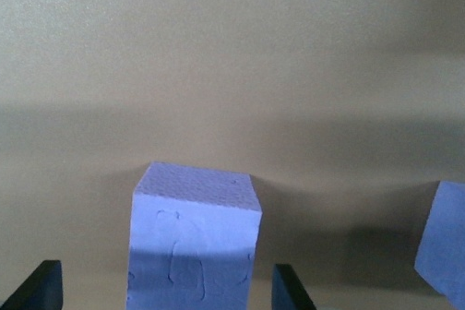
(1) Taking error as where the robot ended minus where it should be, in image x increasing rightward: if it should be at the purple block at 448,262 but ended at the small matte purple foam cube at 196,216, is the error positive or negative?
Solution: Negative
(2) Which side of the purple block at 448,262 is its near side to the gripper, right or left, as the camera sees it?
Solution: Left
